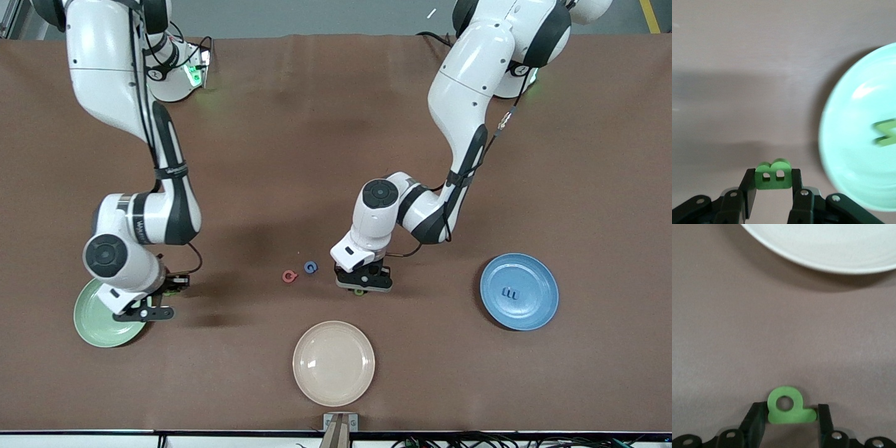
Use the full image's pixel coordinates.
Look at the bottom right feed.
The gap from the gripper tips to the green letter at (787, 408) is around 0.015 m.
